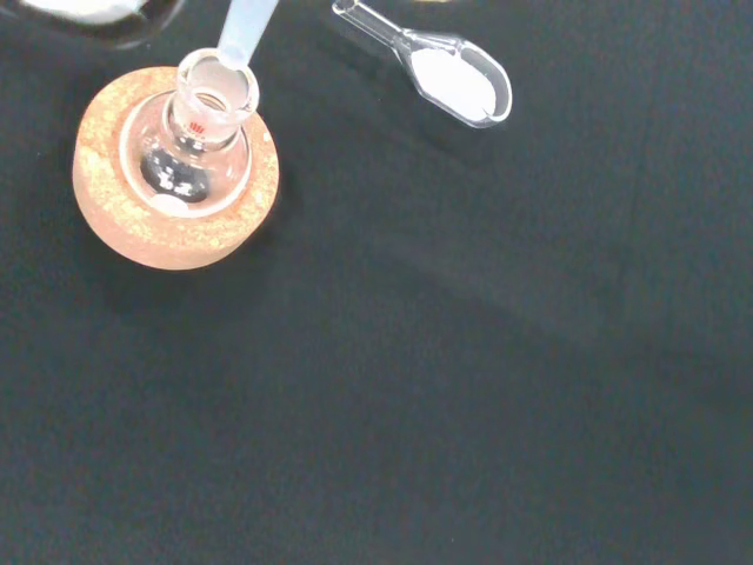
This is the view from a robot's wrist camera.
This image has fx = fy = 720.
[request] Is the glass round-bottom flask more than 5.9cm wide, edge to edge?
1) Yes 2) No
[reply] 2)
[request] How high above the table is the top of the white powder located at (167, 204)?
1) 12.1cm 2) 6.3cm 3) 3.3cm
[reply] 3)
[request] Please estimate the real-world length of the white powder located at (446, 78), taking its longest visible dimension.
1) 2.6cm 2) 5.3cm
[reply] 2)
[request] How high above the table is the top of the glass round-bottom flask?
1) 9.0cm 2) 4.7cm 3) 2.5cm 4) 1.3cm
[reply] 1)
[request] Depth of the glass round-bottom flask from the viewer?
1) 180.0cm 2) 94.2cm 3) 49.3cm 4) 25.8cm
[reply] 4)
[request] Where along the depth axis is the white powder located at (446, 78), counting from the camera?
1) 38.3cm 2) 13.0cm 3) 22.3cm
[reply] 1)
